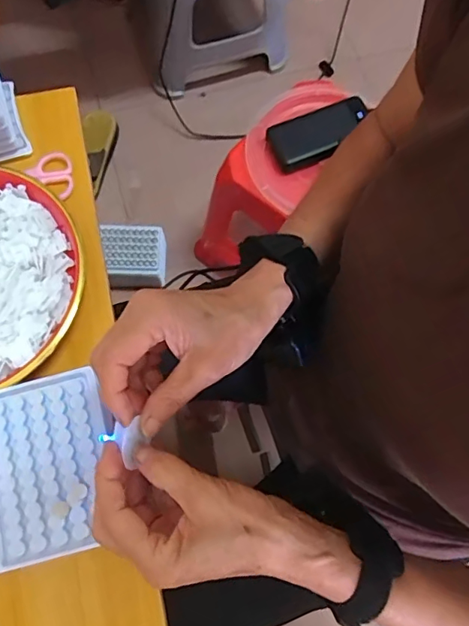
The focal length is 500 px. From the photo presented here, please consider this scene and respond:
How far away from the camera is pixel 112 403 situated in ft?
0.93

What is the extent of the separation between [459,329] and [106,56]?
124.2 cm

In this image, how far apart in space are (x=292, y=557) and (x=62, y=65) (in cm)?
124.2

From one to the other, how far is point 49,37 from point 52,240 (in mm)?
939

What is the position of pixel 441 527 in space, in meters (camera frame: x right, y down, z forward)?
(0.147, 0.154, 0.360)

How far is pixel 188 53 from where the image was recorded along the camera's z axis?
1.07 metres

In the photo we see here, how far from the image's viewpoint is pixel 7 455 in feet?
1.18

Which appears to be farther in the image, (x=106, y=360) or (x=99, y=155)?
(x=99, y=155)

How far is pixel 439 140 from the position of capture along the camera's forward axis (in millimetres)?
240

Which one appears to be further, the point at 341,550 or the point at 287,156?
the point at 287,156

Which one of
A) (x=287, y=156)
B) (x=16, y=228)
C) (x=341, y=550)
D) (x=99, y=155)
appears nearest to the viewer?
(x=341, y=550)

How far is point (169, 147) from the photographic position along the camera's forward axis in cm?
110.6

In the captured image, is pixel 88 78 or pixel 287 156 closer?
pixel 287 156

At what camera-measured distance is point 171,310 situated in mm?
292

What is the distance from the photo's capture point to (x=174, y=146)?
1107 mm

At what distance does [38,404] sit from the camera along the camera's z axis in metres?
0.37

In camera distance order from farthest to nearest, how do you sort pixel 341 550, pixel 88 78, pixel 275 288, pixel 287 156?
pixel 88 78 > pixel 287 156 > pixel 275 288 > pixel 341 550

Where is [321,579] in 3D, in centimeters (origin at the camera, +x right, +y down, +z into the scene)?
(4.7, 14.3, 26.5)

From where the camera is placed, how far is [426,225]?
0.819 ft

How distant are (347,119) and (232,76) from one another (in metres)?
0.48

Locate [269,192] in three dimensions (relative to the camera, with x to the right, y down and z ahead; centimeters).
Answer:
(4.9, -17.4, 74.9)

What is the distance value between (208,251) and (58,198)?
52.2cm

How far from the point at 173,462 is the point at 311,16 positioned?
3.968ft
